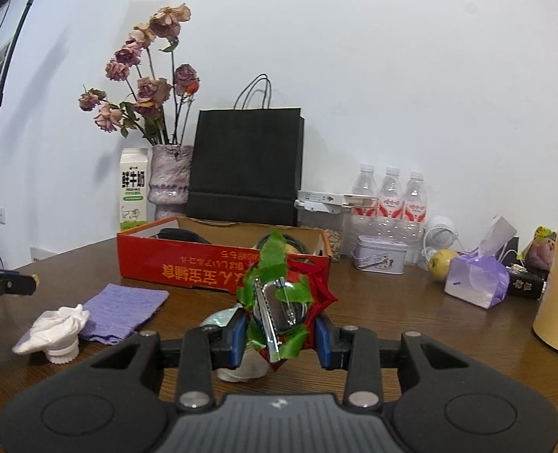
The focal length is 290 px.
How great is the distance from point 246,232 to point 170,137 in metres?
0.373

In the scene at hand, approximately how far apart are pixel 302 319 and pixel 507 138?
822 millimetres

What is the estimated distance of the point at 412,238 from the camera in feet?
2.057

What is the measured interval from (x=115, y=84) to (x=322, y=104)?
2.332ft

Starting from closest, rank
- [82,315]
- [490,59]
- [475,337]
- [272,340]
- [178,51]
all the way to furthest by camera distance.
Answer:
[272,340] < [82,315] < [475,337] < [490,59] < [178,51]

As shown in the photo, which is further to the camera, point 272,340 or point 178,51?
point 178,51

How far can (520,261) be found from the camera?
543 mm

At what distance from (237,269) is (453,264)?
373 mm

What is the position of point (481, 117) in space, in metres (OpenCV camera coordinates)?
(0.540, -0.306, 0.591)

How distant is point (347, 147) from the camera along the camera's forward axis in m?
0.683

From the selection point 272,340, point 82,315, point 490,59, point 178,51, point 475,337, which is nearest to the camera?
point 272,340

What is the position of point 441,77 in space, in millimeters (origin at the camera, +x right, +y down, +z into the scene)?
(429, -406, 601)

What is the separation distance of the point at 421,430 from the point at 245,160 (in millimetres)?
620

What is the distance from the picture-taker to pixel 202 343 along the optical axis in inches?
3.21

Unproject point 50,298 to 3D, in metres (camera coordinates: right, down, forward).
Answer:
(-0.320, 0.094, 0.297)

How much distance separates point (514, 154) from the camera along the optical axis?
1.901ft

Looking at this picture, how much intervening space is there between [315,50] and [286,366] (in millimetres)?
737

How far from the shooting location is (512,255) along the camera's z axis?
1.769 feet

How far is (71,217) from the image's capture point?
0.903 m

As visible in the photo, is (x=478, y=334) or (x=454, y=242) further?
(x=454, y=242)

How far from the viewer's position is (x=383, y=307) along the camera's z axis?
39.3 cm

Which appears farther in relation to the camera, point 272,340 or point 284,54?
point 284,54

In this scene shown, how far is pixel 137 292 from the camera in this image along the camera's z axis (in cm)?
35.4
